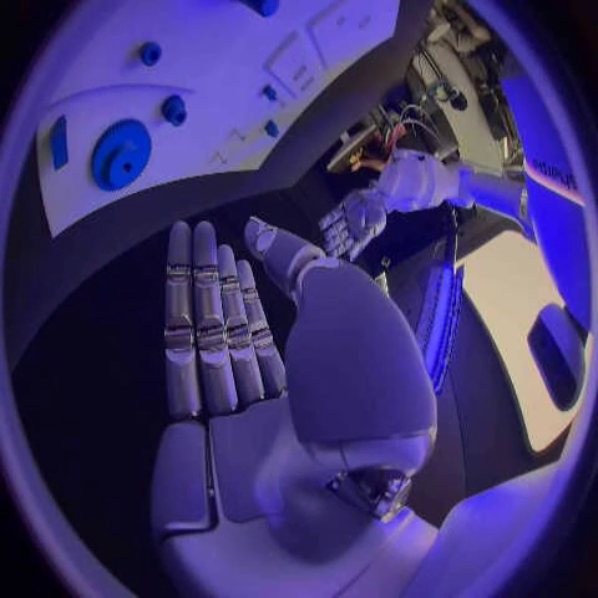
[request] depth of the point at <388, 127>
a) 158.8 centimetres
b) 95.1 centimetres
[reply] b
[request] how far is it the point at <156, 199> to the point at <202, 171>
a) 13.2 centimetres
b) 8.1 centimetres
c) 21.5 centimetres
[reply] b
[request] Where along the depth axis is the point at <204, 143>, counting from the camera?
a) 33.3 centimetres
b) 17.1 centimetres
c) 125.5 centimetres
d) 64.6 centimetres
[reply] b
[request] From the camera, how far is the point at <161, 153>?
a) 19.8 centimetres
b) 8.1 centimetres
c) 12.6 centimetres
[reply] c
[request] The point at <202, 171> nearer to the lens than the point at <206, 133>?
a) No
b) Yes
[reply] a
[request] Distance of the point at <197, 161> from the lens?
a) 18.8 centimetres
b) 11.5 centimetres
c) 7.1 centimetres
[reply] a
